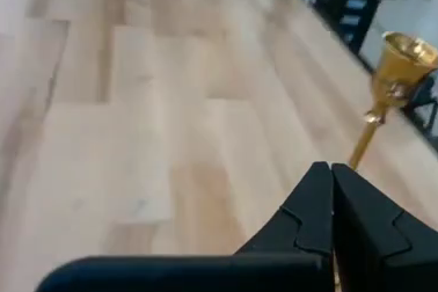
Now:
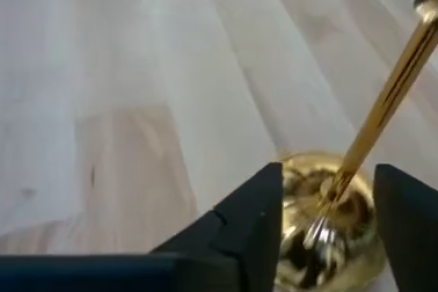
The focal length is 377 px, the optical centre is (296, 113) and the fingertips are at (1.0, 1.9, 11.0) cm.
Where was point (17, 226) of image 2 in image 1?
[140, 216]
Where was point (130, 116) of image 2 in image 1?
[202, 170]
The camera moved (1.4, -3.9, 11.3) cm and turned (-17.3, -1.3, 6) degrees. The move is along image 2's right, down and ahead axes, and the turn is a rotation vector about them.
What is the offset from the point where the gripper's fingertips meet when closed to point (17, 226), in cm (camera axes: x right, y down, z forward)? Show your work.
Match in image 1: (140, 216)
Lens distortion: small
With the camera's turn undone = (140, 216) rotated by (17.3, 1.3, -6) degrees = (161, 114)
Shift in x = 161 - 17 = 144 px
Pixels from centre = 161 - 296 = -135 px
Depth = (focal length * move right - pixels from centre * move ahead) / shift = (377 * 1.4 - (-135) * 11.3) / 144 = (527.8 - (-1525.5)) / 144 = 2053.3 / 144 = 14.3 cm
Right of the camera = (x - centre x) * depth / focal length = (17 - 296) * 14.3 / 377 = -10.6 cm
Down from the camera = (y - centre y) * depth / focal length = (226 - 113) * 14.3 / 377 = 4.3 cm
From the fingertips = (right, down, depth) - fingertips = (-10.6, 4.3, 14.3) - (1.0, 1.9, 11.0) = (-11.6, 2.4, 3.3) cm
Between the fingers? no
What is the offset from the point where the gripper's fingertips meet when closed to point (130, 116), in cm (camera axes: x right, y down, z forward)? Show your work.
Match in image 1: (202, 170)
Lens distortion: small
With the camera's turn undone = (202, 170) rotated by (17.3, 1.3, -6) degrees = (212, 65)
Shift in x = 212 - 130 = 82 px
Pixels from centre = 212 - 296 = -84 px
Depth = (focal length * move right - pixels from centre * move ahead) / shift = (377 * 1.4 - (-84) * 11.3) / 82 = (527.8 - (-949.2)) / 82 = 1477 / 82 = 18.0 cm
Right of the camera = (x - centre x) * depth / focal length = (130 - 296) * 18.0 / 377 = -7.9 cm
Down from the camera = (y - centre y) * depth / focal length = (116 - 113) * 18.0 / 377 = 0.1 cm
From the fingertips = (right, down, depth) - fingertips = (-7.9, 0.1, 18.0) - (1.0, 1.9, 11.0) = (-8.9, -1.8, 7.0) cm
Between the fingers? no
